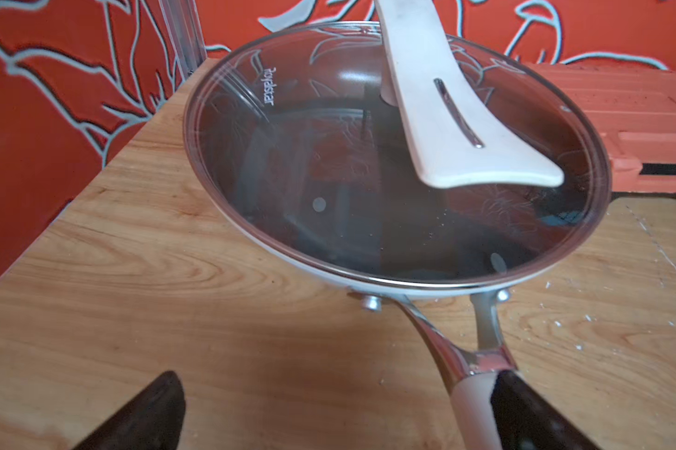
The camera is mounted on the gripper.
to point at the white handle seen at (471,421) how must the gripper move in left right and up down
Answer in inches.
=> Right: 2.0 inches / down: 1.3 inches.
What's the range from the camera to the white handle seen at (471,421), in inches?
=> Approx. 4.6 inches.
